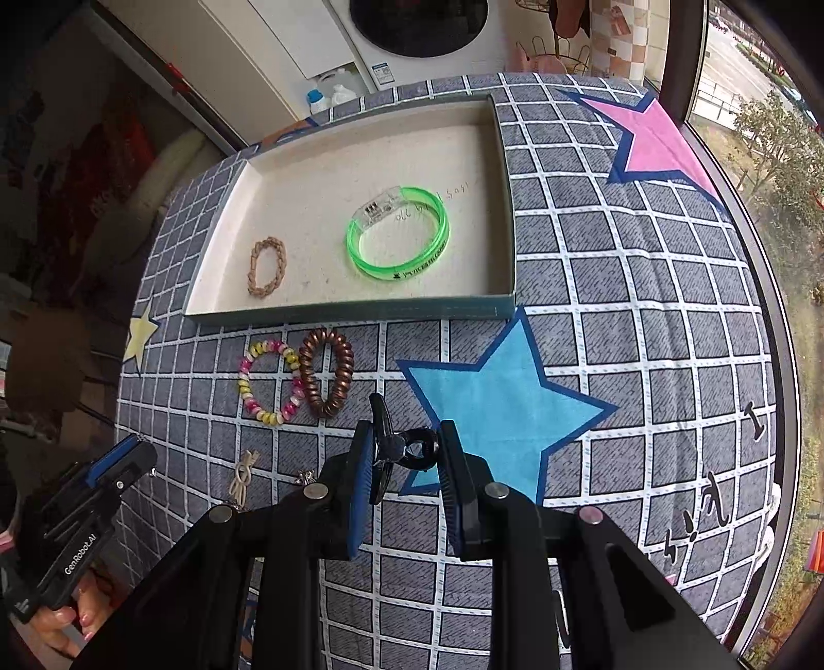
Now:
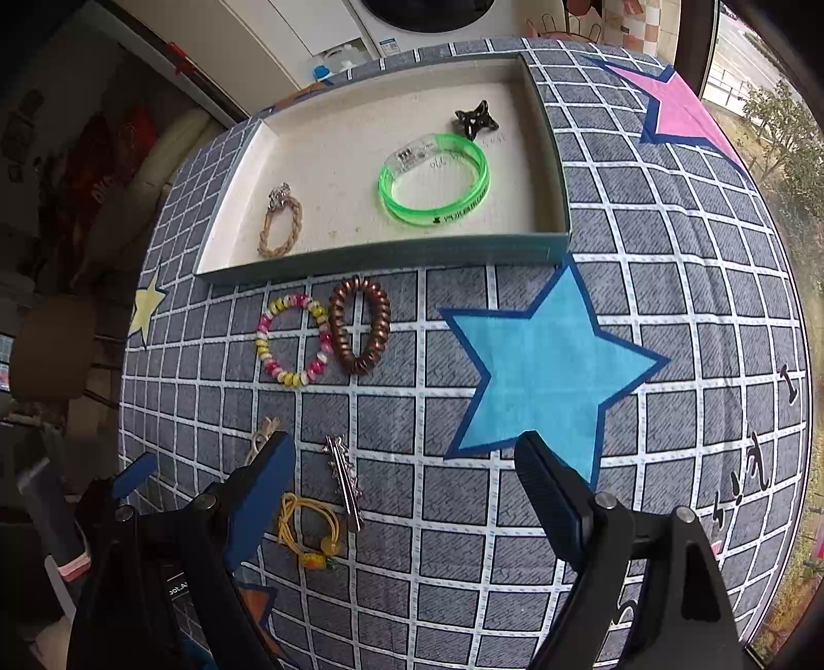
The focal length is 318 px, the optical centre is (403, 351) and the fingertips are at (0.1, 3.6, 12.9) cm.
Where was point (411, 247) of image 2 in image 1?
[371, 305]
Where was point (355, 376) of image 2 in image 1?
[323, 419]
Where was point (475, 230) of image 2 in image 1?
[430, 287]
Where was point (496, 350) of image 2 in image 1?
[446, 400]
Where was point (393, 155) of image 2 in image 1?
[360, 209]
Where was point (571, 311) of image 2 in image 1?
[518, 363]
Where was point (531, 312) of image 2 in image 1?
[480, 365]
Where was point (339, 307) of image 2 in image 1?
[307, 358]
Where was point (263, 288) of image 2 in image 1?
[245, 331]
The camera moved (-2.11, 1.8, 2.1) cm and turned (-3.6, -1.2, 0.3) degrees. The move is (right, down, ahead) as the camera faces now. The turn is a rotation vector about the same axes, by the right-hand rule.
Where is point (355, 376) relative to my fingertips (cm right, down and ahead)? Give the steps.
Same point in image 1: (323, 419)
Lens distortion: too large to triangulate
Depth by eye ≈ 19.6 cm
Right of the camera = (x − centre x) × depth ÷ focal length = (355 − 403) × 19.6 ÷ 318 = -3.0 cm
Down from the camera = (y − centre y) × depth ÷ focal length = (376 − 351) × 19.6 ÷ 318 = 1.5 cm
Offset = (right, down, depth) − fingertips = (-3.0, 1.5, 19.6) − (0.1, 3.6, 12.9) = (-3.1, -2.1, 6.7) cm
Between the fingers? no
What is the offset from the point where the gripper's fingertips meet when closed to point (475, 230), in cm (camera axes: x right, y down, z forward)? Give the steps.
Same point in image 1: (430, 287)
Lens distortion: too large to triangulate
Depth by eye ≈ 18.5 cm
Right of the camera ≈ 4.5 cm
Down from the camera ≈ -7.6 cm
Offset = (right, down, depth) − fingertips = (4.5, -7.6, 18.5) − (0.1, 3.6, 12.9) = (4.4, -11.2, 5.6) cm
Between the fingers? no
